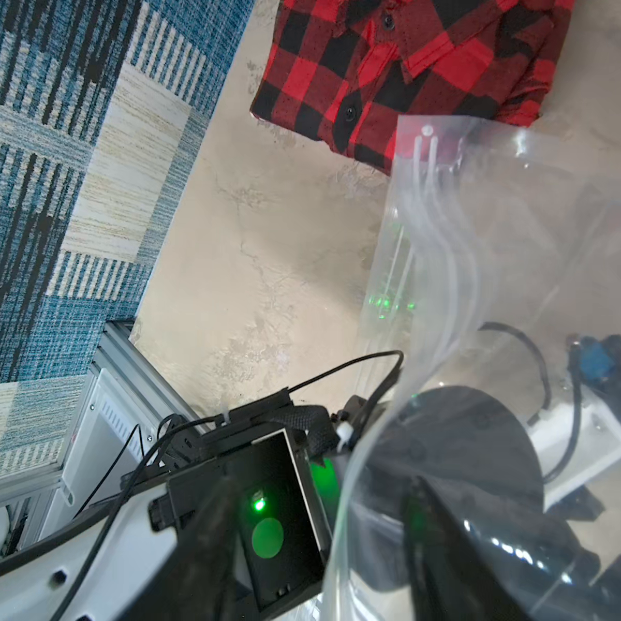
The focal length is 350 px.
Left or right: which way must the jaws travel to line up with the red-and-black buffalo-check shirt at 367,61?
That's right.
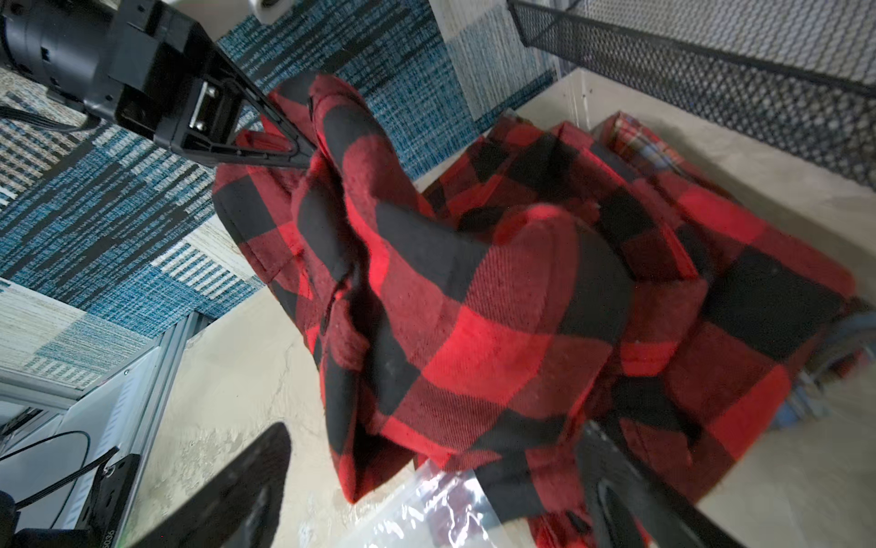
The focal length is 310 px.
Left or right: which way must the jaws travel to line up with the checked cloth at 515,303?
That's right.
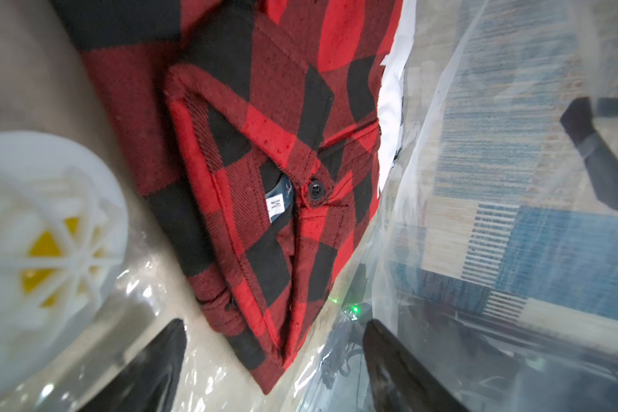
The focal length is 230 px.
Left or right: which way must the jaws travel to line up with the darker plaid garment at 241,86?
That's left.
